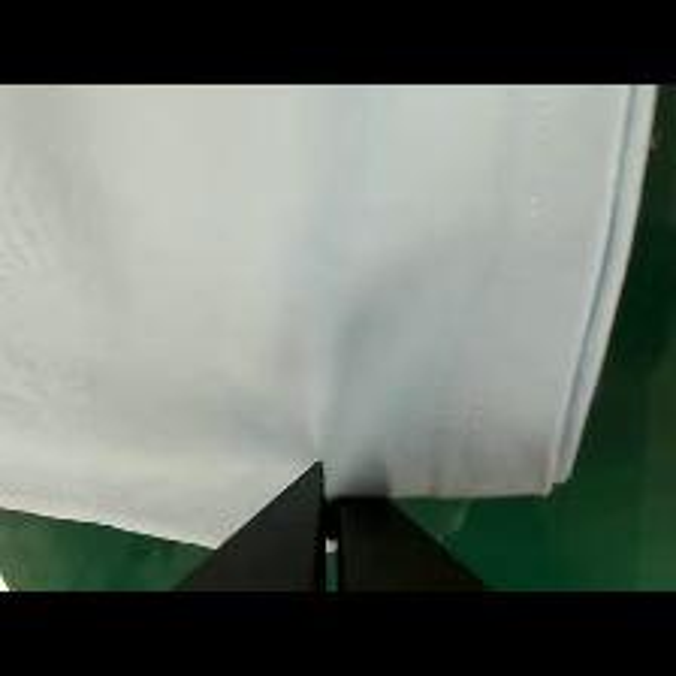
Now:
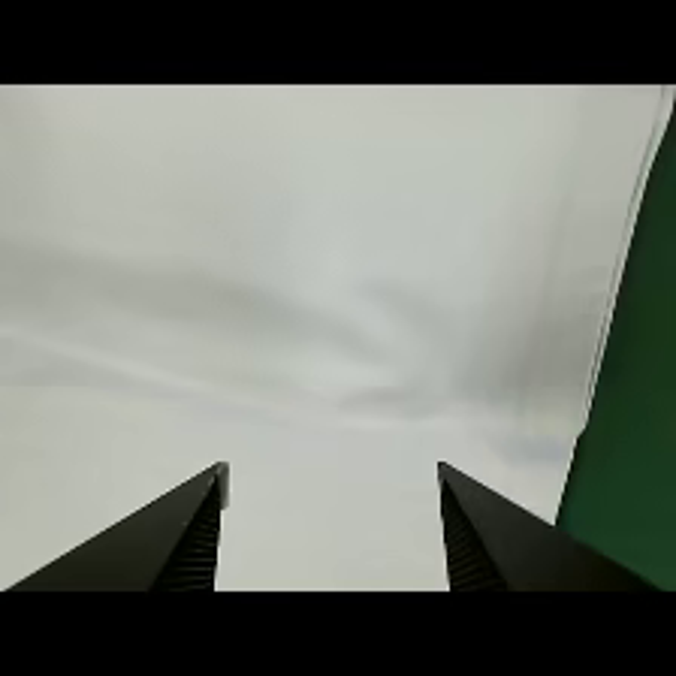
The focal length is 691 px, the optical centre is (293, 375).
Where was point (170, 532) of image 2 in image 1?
on the gripper
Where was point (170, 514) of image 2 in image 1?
on the gripper
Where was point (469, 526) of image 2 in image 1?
on the gripper
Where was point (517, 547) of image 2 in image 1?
on the gripper
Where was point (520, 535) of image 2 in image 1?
on the gripper
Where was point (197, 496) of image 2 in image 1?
on the gripper
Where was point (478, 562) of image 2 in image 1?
on the gripper
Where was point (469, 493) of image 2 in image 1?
on the gripper
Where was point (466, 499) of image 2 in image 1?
on the gripper
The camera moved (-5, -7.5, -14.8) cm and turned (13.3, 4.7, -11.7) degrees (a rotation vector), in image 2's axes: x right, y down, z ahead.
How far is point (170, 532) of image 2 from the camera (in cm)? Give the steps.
Match in image 1: it moves with the camera, so can't triangulate
Estimated depth ≈ 12.7 cm
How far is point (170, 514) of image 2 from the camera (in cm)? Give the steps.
Match in image 1: it moves with the camera, so can't triangulate
Estimated depth ≈ 13.5 cm
